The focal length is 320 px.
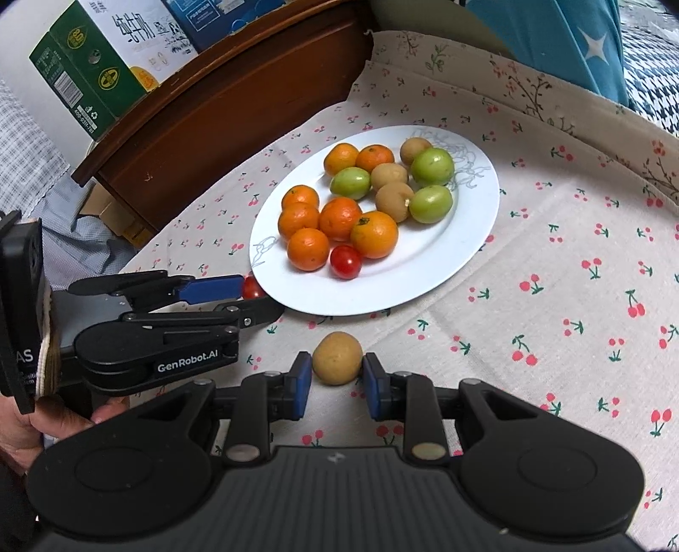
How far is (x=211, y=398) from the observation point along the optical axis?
85 mm

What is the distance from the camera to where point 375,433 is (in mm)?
151

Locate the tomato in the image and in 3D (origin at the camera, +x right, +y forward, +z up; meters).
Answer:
(253, 288), at (-0.062, 0.231, -0.002)

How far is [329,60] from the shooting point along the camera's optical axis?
1.120ft

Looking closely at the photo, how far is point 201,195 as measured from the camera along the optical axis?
39.8 cm

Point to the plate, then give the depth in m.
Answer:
(445, 263), 0.177 m

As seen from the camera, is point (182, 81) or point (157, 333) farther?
point (182, 81)

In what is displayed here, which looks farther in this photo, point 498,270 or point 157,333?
point 498,270

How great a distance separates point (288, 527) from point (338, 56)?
17.96 inches

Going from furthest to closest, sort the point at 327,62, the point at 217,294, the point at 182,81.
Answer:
1. the point at 327,62
2. the point at 182,81
3. the point at 217,294

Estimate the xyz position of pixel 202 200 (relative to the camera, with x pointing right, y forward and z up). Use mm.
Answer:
(-179, 387, 114)

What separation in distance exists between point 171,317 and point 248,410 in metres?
0.106

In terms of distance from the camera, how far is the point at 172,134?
0.356 m

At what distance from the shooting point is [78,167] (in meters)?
0.319

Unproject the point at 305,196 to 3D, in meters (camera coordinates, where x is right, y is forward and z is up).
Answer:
(-0.025, 0.250, 0.072)

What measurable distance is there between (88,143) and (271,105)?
67.1cm

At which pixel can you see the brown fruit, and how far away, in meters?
(337, 358), 0.145 meters

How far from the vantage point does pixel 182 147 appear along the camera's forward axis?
375 millimetres

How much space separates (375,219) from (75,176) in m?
0.447

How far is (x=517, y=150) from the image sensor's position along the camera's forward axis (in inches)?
8.26
